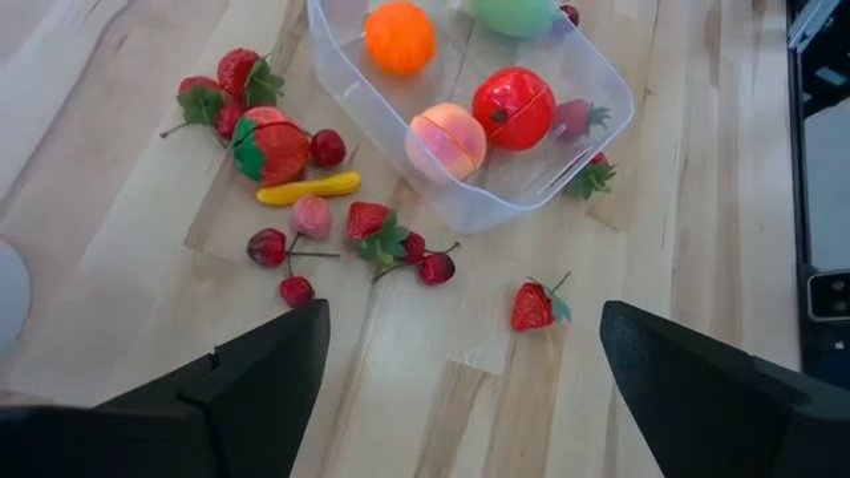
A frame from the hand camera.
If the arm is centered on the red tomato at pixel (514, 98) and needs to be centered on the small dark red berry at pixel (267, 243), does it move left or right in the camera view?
left
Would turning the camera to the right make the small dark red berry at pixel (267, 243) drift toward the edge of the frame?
yes
